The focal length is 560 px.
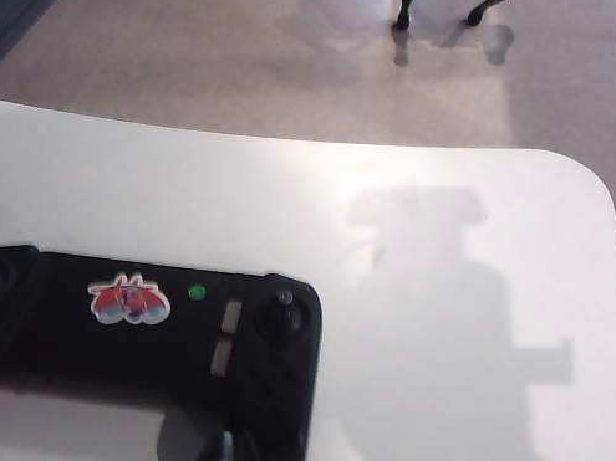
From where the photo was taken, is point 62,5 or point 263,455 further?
point 62,5

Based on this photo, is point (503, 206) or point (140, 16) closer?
point (503, 206)

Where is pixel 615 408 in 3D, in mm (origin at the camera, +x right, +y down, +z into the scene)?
(165, 96, 316)

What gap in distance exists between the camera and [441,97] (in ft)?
5.261

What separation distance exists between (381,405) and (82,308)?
0.575 ft

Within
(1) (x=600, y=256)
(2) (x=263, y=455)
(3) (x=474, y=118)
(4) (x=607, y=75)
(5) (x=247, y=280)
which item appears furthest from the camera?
(4) (x=607, y=75)

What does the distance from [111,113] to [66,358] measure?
1387 mm

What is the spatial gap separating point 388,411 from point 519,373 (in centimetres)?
7.9

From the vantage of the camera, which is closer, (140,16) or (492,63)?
(492,63)

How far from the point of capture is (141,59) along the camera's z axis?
172.9cm

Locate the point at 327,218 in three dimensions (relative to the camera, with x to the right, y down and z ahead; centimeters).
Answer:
(1.4, -0.9, 40.1)

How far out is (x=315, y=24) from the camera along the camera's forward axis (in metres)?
1.855

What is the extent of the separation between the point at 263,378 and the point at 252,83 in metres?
1.465

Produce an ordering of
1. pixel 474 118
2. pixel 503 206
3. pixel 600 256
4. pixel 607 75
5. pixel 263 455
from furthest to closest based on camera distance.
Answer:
pixel 607 75, pixel 474 118, pixel 503 206, pixel 600 256, pixel 263 455

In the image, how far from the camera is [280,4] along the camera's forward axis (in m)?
1.933

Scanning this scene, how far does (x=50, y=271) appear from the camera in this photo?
331 millimetres

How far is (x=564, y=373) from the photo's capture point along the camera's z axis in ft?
1.077

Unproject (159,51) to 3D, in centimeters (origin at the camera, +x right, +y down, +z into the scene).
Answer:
(-46.5, -56.3, 175.4)

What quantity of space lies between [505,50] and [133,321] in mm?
1707

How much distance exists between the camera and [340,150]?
445mm

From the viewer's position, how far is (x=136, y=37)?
5.912 feet

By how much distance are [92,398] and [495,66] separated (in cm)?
164.4

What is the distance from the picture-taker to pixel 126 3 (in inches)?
76.48
